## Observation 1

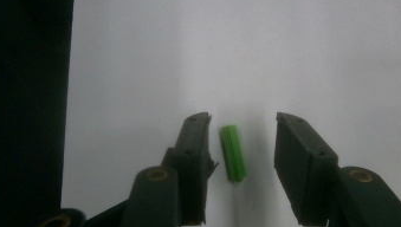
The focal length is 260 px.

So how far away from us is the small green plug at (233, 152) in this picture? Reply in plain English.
From the lens, the small green plug at (233, 152) is about 11.4 cm away.
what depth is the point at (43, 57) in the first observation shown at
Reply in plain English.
The point at (43, 57) in the first observation shown lies at roughly 13.3 cm from the camera.
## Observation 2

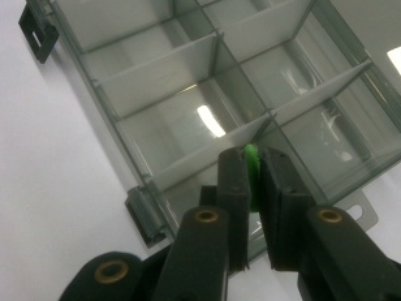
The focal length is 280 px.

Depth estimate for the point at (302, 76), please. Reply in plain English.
The distance between the lens and the point at (302, 76) is 17.7 cm.
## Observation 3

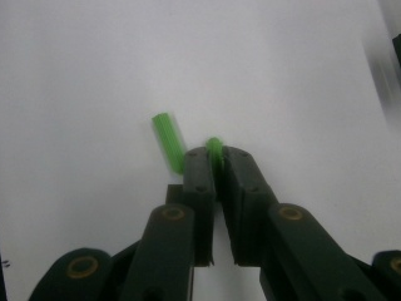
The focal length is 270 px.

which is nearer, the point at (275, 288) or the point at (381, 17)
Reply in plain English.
In the comparison between the point at (275, 288) and the point at (381, 17), the closer to the camera is the point at (275, 288).
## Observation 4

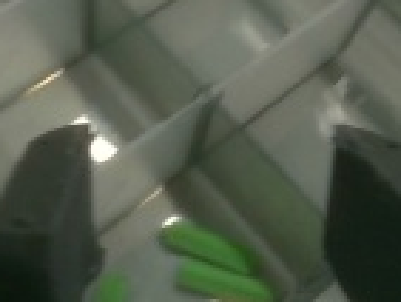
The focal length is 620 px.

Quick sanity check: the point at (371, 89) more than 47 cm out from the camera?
No
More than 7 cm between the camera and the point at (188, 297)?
Yes
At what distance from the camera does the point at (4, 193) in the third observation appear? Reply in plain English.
The point at (4, 193) in the third observation appears at a camera distance of 11.1 cm.
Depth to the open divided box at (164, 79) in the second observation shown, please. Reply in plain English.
Relative to the camera, the open divided box at (164, 79) in the second observation shown sits at a depth of 14.9 cm.
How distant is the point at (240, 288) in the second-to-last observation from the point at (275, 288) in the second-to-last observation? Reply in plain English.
The straight-line distance between the point at (275, 288) in the second-to-last observation and the point at (240, 288) in the second-to-last observation is 4.8 cm.
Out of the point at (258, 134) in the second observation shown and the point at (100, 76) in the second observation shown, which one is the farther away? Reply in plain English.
Comparing the point at (100, 76) in the second observation shown and the point at (258, 134) in the second observation shown, the more distant object is the point at (100, 76) in the second observation shown.
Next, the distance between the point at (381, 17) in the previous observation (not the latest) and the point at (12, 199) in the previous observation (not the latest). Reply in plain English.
The vector from the point at (381, 17) in the previous observation (not the latest) to the point at (12, 199) in the previous observation (not the latest) has a length of 17.5 cm.
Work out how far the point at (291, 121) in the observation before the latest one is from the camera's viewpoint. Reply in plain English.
The z-distance from the camera to the point at (291, 121) in the observation before the latest one is 11.4 cm.
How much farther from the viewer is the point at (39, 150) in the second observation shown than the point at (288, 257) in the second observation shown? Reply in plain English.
The offset in depth of the point at (39, 150) in the second observation shown relative to the point at (288, 257) in the second observation shown is 9.1 cm.
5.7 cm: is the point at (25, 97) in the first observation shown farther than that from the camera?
Yes
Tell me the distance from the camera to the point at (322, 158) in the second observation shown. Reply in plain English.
As far as I can tell, the point at (322, 158) in the second observation shown is 16.4 cm from the camera.
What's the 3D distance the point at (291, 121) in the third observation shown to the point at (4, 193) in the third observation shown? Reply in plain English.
The distance from the point at (291, 121) in the third observation shown to the point at (4, 193) in the third observation shown is 12.4 cm.
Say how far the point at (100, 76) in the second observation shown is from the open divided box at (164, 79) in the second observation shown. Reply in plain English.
The segment joining the point at (100, 76) in the second observation shown and the open divided box at (164, 79) in the second observation shown has a length of 4.7 cm.
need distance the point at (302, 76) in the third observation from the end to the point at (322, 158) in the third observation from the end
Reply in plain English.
As the crow flies, the point at (302, 76) in the third observation from the end to the point at (322, 158) in the third observation from the end is 5.5 cm.
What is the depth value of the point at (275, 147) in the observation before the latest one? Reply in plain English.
As far as I can tell, the point at (275, 147) in the observation before the latest one is 11.3 cm from the camera.
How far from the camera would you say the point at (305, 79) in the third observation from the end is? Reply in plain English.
Seen from the camera, the point at (305, 79) in the third observation from the end lies at a depth of 17.7 cm.
